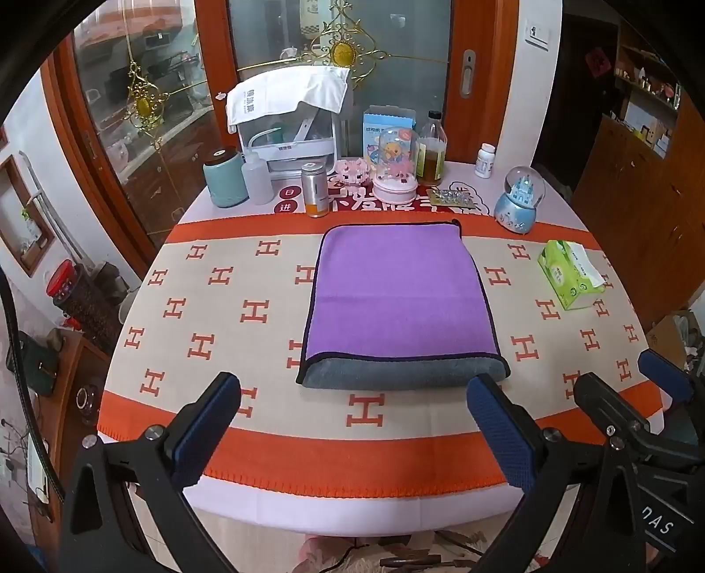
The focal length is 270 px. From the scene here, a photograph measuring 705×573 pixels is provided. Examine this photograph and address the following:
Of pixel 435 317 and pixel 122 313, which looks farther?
pixel 122 313

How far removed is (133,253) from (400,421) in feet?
4.700

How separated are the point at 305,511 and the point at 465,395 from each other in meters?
0.260

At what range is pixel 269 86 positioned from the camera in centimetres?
46.3

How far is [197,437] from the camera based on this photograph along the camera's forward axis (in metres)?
0.072

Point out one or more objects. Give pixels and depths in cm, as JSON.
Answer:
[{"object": "orange-and-cream H-patterned blanket", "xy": [211, 309], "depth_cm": 42.9}, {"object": "blue snow globe", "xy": [520, 200], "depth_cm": 48.5}, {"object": "green tissue pack", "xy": [571, 276], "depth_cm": 37.9}, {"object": "table", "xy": [274, 506], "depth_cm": 25.2}, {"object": "folded purple-and-grey towel", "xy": [396, 300], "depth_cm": 42.5}]

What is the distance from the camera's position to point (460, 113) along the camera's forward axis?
626 mm

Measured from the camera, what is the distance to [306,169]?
1.589 feet

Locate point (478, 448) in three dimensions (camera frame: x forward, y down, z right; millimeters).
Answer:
(287, 196, 167)

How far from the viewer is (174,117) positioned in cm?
62.4

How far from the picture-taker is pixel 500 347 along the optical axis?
1.224 feet

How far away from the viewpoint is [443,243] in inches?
19.42

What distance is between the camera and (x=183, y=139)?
0.707m

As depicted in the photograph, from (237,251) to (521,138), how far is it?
2.983 feet

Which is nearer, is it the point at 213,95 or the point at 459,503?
the point at 459,503

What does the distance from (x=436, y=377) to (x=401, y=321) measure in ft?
0.338

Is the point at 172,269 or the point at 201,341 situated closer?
the point at 201,341

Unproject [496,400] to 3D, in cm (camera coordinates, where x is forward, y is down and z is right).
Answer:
(8.6, 3.8, 5.4)
